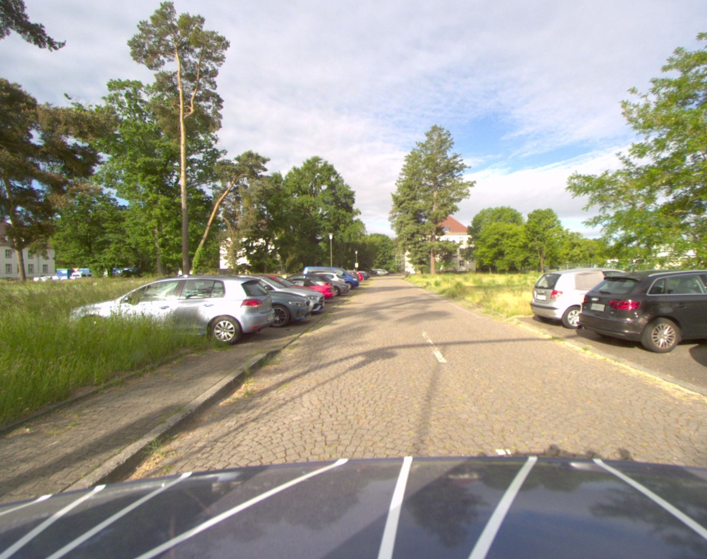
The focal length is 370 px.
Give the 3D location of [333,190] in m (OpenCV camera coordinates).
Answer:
(-3.69, -19.26, 81.25)

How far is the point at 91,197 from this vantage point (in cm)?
923

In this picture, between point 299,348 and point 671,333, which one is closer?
point 671,333

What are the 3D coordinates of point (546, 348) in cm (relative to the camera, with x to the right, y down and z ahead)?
(409, 145, 722)

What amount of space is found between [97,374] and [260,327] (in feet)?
11.3

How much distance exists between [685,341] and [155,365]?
8.76 m

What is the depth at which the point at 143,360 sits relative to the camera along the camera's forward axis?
6172 mm

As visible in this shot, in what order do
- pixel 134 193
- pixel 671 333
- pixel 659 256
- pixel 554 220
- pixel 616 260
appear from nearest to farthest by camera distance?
pixel 671 333, pixel 659 256, pixel 616 260, pixel 134 193, pixel 554 220

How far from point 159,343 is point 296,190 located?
77.8m

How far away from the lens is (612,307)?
601 cm

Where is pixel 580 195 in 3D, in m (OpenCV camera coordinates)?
(8.07, -2.95, 11.89)

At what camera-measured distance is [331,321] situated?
13041 millimetres

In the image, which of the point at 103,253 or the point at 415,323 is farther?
the point at 103,253

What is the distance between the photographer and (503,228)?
236 feet

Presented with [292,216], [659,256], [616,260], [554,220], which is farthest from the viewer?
[292,216]

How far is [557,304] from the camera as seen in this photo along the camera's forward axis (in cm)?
846

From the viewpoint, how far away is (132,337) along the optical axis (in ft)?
20.2

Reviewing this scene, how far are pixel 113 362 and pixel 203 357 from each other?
1.83 meters

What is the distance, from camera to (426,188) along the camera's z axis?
68.8 meters

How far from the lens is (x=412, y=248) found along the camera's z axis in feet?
236

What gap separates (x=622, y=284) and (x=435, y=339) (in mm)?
4023

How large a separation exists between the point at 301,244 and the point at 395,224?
65.1 ft
